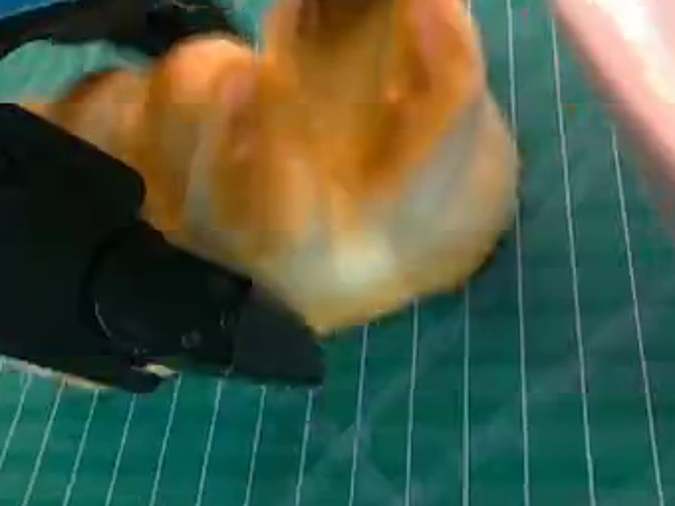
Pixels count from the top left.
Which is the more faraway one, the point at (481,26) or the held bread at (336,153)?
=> The point at (481,26).
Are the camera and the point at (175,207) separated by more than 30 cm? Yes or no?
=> No.
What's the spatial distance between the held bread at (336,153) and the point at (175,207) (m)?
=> 0.028 m.
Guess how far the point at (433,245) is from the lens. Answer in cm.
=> 13.2 cm.
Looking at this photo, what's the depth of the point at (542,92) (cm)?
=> 16.9 cm.
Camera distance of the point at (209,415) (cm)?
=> 15.4 cm.
